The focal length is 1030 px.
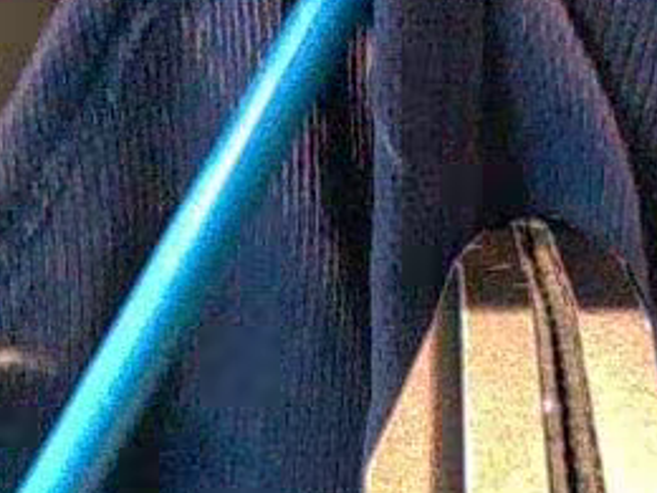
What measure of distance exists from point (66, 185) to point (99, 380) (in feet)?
0.062

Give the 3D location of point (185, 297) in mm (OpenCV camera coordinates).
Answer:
(-13, 4, 96)

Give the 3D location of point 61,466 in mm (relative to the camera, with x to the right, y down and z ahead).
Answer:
(-24, 19, 98)

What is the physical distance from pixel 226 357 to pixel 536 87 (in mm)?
42

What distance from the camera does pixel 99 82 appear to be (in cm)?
9.9

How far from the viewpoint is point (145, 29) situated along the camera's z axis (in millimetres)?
98

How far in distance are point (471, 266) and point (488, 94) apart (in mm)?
18

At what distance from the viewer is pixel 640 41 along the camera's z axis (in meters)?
0.098

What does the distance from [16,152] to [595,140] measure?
0.055m

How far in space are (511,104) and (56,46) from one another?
0.044m

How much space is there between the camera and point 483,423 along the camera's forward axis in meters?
0.078

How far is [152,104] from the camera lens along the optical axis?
100mm

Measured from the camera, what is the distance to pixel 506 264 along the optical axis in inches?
3.53

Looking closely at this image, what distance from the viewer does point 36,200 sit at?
0.101 m

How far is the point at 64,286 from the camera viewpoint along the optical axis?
10.3 centimetres

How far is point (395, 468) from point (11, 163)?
4.8cm

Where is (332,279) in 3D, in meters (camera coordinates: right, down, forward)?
(0.001, 0.003, 0.103)

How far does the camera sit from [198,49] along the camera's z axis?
0.325ft
